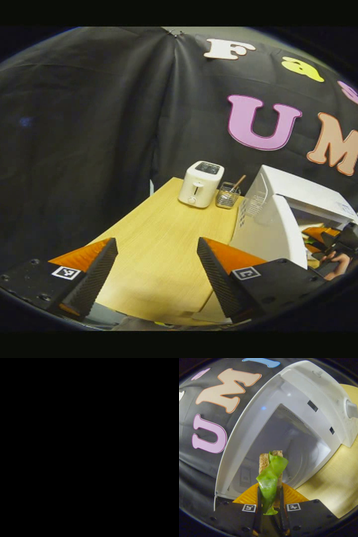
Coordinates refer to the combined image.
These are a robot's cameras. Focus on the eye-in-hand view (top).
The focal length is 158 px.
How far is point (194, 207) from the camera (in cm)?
61.0
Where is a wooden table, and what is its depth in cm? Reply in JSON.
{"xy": [159, 233], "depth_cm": 45.6}
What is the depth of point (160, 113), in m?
0.759
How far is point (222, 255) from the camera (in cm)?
10.0
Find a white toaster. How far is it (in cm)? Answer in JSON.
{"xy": [200, 182], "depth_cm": 53.7}
